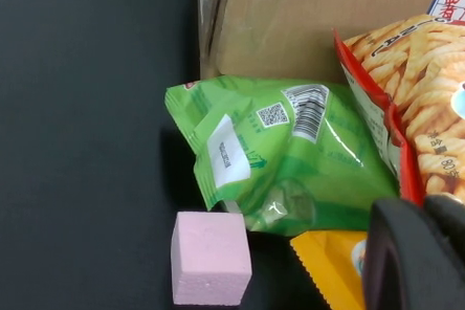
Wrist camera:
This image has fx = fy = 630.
**I'd like to know the width of the pink block at column 209, row 242. In cm, please. Number only.**
3.7

**From the green bag at column 284, row 148, how far is the pink block at column 209, row 242 in cm? Number only.**
6.0

